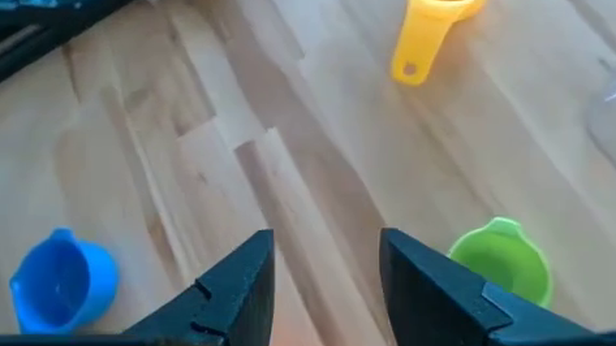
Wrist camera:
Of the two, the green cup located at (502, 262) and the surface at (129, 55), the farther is the surface at (129, 55).
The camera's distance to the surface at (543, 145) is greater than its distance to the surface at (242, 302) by 26.6 centimetres.
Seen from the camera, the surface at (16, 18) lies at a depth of 40.9 centimetres.
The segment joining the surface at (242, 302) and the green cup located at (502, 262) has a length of 28.1 centimetres.
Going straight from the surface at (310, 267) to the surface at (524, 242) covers 15.7 centimetres.
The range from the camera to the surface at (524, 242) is 28.8 centimetres.
